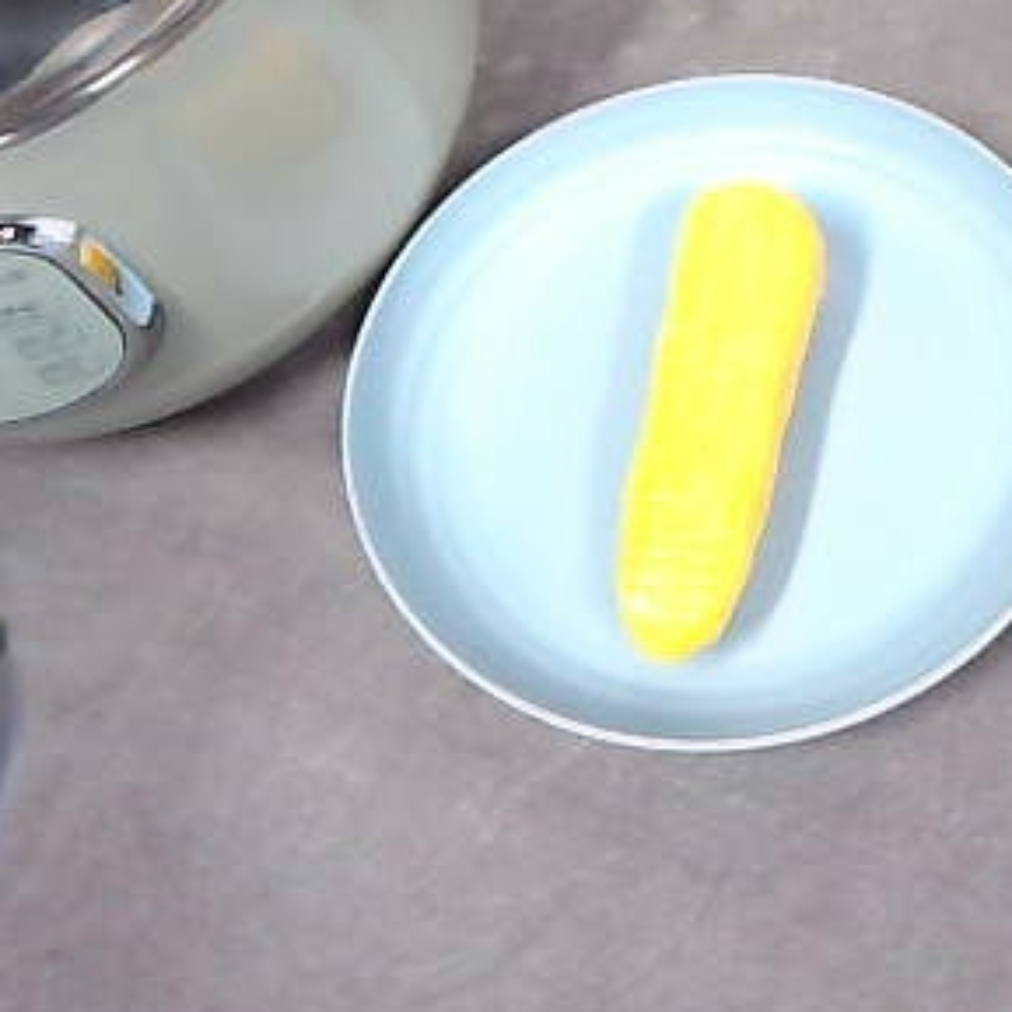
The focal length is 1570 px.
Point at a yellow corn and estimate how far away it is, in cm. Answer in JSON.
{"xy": [747, 253], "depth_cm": 40.8}
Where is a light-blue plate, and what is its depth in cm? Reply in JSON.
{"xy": [950, 421], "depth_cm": 41.2}
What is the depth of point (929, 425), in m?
0.413
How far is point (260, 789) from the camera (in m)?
0.404
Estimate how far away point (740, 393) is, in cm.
39.1
